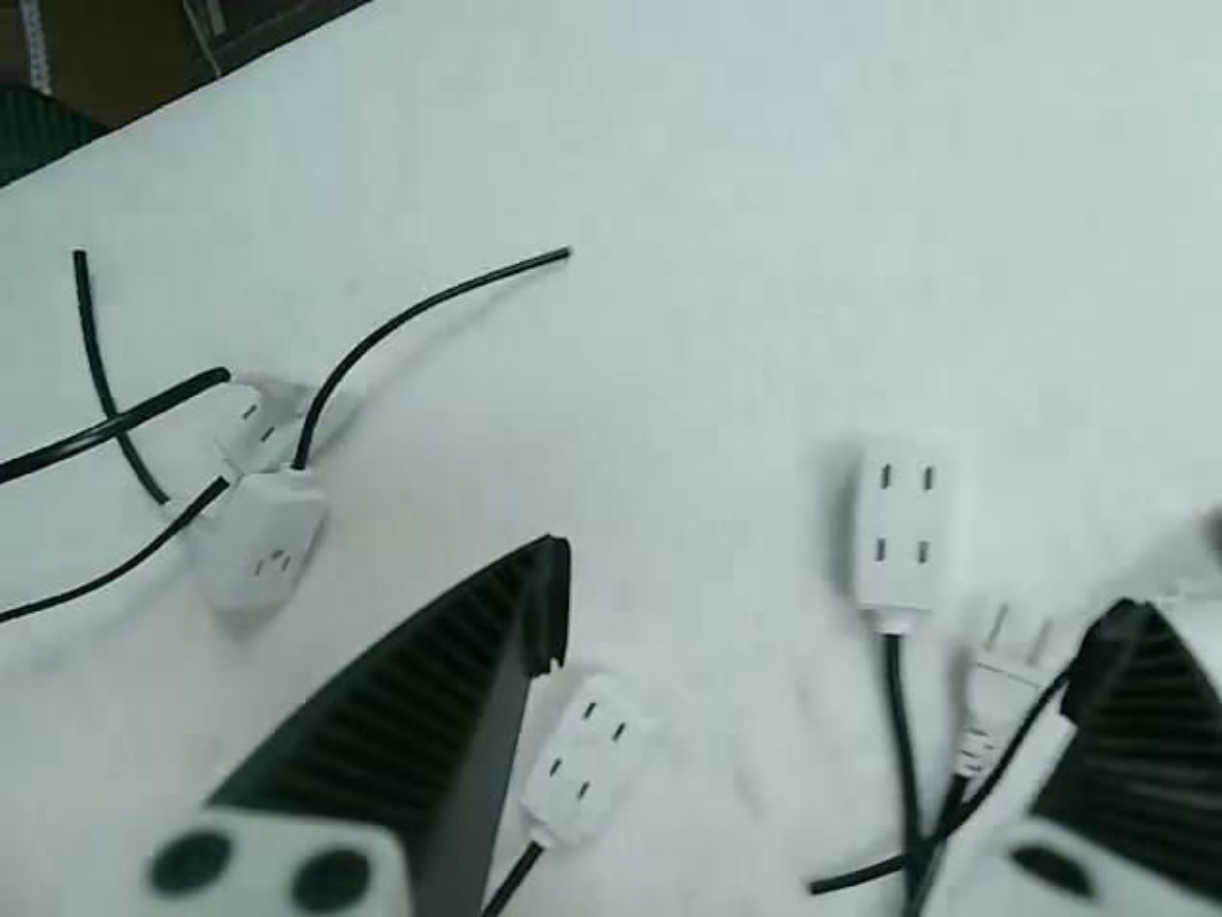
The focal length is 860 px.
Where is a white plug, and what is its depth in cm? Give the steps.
Location: (592, 755)
Opposite edges: (541, 843), (627, 696)
Apparent span = sqrt((627 - 541)^2 + (843 - 696)^2) = 170 px
Actual span ≈ 6.0 cm
Depth = focal length * actual span / apparent span = 860 * 6.0 / 170 = 30.4 cm
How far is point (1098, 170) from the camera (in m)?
0.278
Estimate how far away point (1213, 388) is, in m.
0.262
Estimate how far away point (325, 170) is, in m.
0.367
